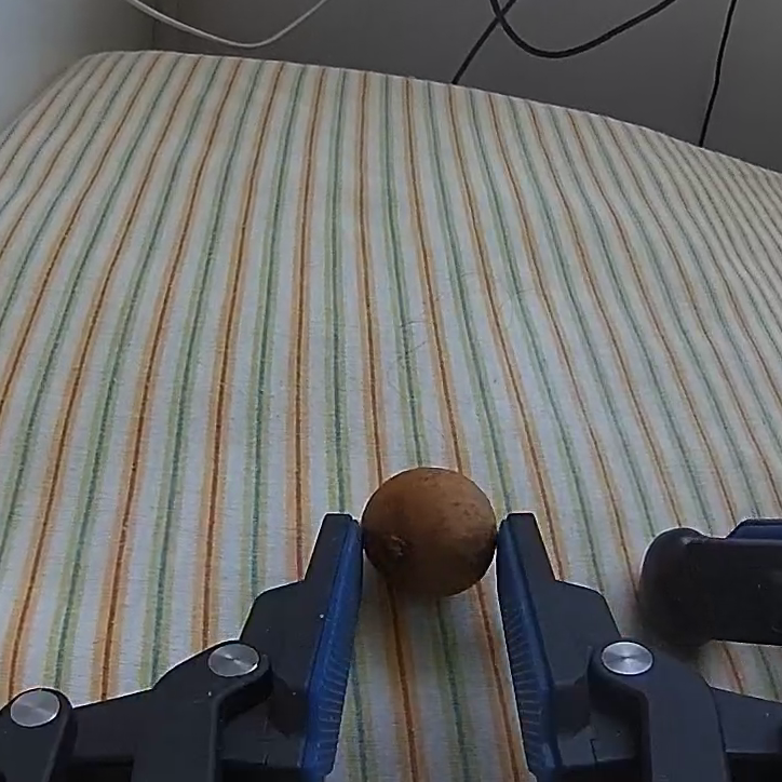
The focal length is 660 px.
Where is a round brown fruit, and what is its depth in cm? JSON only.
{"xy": [429, 544], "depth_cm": 11.3}
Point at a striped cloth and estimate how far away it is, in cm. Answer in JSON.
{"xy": [227, 294], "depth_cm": 17.0}
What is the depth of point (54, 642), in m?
0.103
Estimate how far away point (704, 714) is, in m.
0.063
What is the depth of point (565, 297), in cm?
20.0
